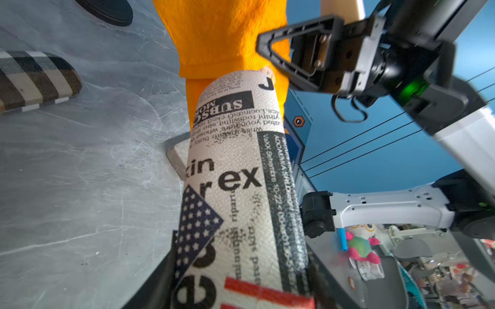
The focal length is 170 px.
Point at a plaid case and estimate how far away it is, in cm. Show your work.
Location: (40, 80)
Endpoints: (40, 52), (40, 106)
Size in pixels = 106 - 52 = 54 px
Physical size ≈ 7.0 cm
Distance = focal length * physical size / size in pixels = 170 * 7.0 / 54 = 22.0 cm
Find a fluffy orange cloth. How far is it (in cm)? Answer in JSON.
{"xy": [214, 30], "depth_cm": 15.8}
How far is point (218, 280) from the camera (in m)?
0.065
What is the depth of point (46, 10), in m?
0.288
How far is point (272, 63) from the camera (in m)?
0.177
